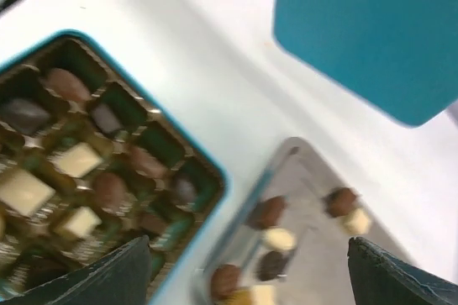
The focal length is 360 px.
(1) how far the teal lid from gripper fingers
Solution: 218 millimeters
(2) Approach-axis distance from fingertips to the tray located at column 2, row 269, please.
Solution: 39 millimeters
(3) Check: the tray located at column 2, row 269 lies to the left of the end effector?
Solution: yep
